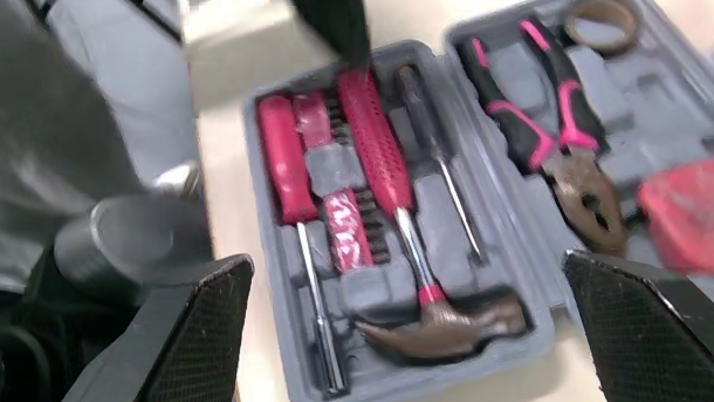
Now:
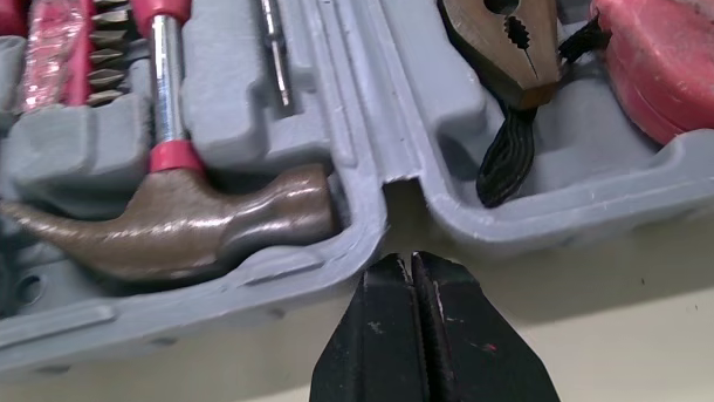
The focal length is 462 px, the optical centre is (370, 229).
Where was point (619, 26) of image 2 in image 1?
[654, 217]
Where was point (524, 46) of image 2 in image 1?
[606, 228]
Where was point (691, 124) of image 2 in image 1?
[694, 270]
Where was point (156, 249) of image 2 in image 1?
[442, 344]
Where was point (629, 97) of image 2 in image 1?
[662, 253]
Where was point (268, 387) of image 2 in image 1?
out of view
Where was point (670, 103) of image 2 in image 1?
[683, 260]
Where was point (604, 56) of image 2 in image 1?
[647, 228]
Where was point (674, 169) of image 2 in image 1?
hidden
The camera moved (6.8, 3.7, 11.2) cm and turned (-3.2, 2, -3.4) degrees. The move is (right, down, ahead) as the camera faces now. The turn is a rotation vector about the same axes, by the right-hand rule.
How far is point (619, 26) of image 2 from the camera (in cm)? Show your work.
Same point in image 1: (654, 217)
Lens distortion: small
Corrected for the turn = (654, 217) rotated by (3.2, -2, 3.4) degrees = (634, 208)
Shift in y = 208 − 26 = 182 px
Pixels from centre = 208 − 229 = -21 px
Depth = (focal length × move down − pixels from centre × move ahead) ÷ shift = (462 × 3.7 − (-21) × 11.2) ÷ 182 = (1709.4 − (-235.2)) ÷ 182 = 1944.6 ÷ 182 = 10.7 cm
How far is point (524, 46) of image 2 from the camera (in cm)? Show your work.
Same point in image 1: (606, 228)
Lens distortion: small
Corrected for the turn = (606, 228) rotated by (3.2, -2, 3.4) degrees = (587, 216)
Shift in y = 216 − 46 = 170 px
Pixels from centre = 216 − 229 = -13 px
Depth = (focal length × move down − pixels from centre × move ahead) ÷ shift = (462 × 3.7 − (-13) × 11.2) ÷ 170 = (1709.4 − (-145.6)) ÷ 170 = 1855 ÷ 170 = 10.9 cm
